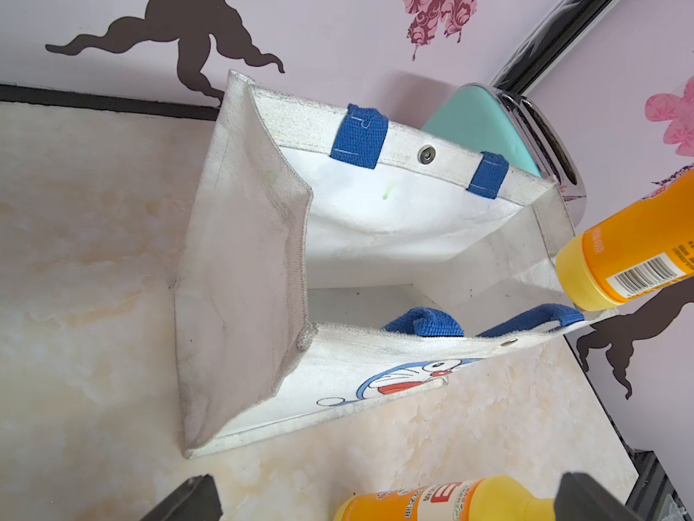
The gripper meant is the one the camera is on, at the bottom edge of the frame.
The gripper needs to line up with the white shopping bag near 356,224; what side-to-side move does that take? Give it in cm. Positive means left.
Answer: 2.4
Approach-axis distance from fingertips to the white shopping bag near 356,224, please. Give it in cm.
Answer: 25.0
